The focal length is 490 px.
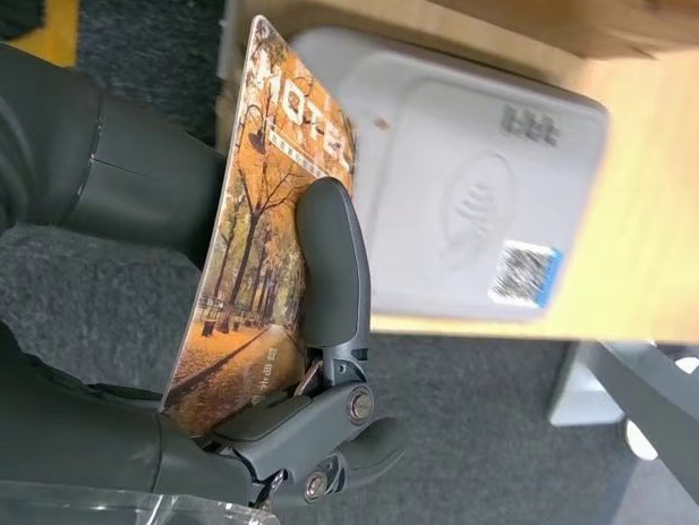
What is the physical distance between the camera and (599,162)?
18.6 cm

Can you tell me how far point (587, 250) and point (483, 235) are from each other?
9.1 centimetres

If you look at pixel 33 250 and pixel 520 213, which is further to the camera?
pixel 33 250

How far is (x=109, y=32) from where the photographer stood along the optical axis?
674mm

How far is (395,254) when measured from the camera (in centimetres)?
16.7

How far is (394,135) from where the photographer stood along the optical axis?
154 millimetres

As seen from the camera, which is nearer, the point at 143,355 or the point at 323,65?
the point at 323,65

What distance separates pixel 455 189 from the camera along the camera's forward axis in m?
0.168

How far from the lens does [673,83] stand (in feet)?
0.747

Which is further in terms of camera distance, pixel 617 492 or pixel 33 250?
pixel 617 492

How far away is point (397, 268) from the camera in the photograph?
6.66 inches

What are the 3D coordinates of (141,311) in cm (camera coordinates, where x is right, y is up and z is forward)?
(-41.5, -9.7, 94.1)

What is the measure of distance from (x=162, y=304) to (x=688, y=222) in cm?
88.8

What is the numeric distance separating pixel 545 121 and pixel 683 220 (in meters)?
0.137

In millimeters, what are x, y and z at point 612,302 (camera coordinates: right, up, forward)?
(133, -20, 258)

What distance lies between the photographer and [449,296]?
0.592ft

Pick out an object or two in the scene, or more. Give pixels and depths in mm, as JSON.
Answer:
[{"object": "card reader", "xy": [469, 191], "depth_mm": 170}]

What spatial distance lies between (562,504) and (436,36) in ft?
6.429
